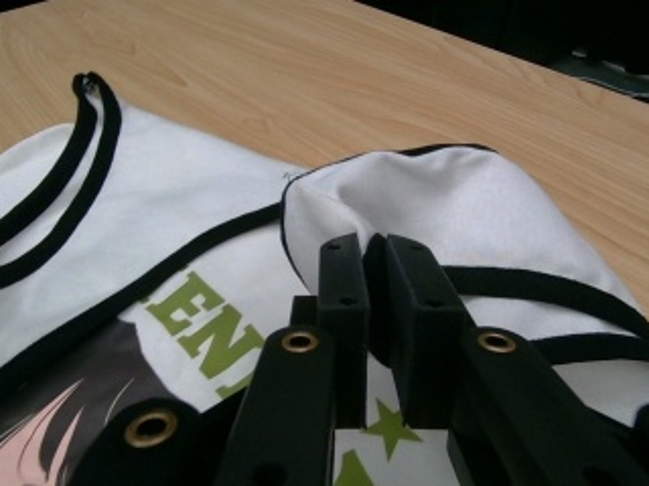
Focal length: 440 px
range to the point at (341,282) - 7.1 centimeters
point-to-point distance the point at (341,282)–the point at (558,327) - 6.5 centimeters
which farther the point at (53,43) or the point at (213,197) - The point at (53,43)
